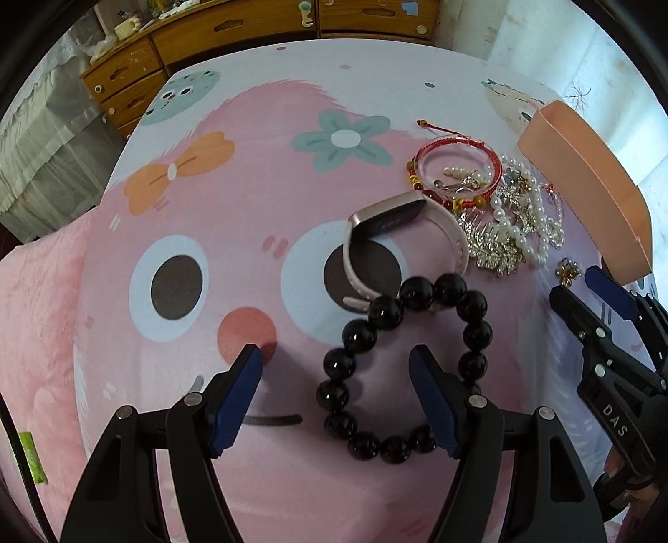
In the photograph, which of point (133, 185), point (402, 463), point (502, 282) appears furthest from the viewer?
point (133, 185)

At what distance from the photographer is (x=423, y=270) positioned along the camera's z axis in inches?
5.33

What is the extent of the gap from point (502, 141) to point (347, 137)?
14.6cm

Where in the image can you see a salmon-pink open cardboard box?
(585,183)

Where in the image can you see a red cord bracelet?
[459, 166]

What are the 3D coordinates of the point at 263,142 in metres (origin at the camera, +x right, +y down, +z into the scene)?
(-0.052, -0.105, 0.166)

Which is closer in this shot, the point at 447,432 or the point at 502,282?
the point at 447,432

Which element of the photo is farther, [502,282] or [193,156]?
[193,156]

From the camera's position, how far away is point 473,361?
106 mm

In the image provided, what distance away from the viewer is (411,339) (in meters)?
0.12

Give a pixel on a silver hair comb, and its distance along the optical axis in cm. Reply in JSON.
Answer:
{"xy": [488, 242], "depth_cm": 13.1}

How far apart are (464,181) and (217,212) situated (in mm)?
165

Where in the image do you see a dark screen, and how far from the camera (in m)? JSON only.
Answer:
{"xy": [390, 217], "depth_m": 0.127}

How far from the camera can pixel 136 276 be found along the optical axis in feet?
0.46

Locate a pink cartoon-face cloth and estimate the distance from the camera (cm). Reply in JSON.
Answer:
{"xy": [188, 208], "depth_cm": 15.1}

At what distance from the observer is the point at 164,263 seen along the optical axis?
14.1 centimetres

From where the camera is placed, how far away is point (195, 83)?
0.21 metres

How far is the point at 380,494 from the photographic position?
10.1 centimetres

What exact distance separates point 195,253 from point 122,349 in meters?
0.09

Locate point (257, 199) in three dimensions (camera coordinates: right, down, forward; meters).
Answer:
(-0.047, -0.053, 0.151)

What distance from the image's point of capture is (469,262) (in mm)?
136

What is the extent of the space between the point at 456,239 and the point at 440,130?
0.10 m
